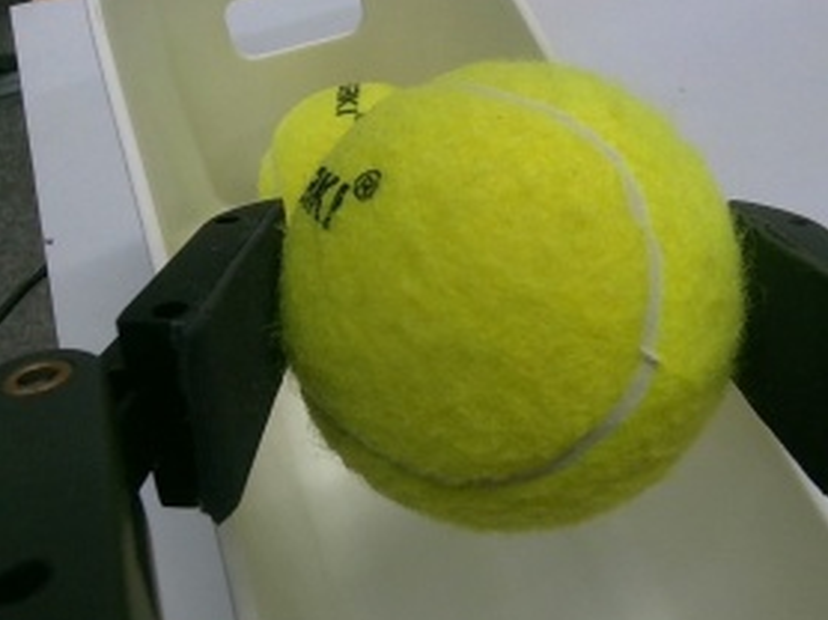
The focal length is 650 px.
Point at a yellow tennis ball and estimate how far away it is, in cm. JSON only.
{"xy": [507, 293], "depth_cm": 6.2}
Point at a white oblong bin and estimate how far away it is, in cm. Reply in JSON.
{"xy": [174, 90], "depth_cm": 19.0}
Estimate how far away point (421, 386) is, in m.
0.065
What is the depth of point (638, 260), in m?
0.064
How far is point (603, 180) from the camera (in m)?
0.064
